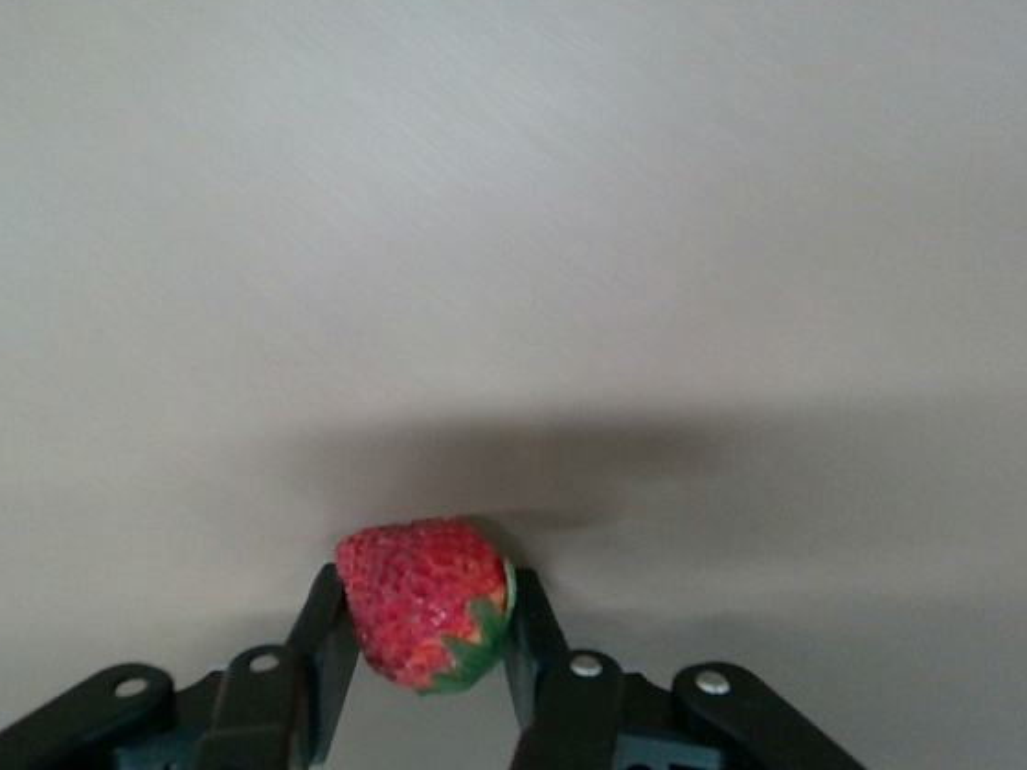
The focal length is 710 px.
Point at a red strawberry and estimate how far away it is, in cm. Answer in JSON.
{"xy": [427, 585], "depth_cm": 12.4}
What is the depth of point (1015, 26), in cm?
13.5
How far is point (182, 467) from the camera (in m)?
0.157
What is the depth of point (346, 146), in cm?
14.9
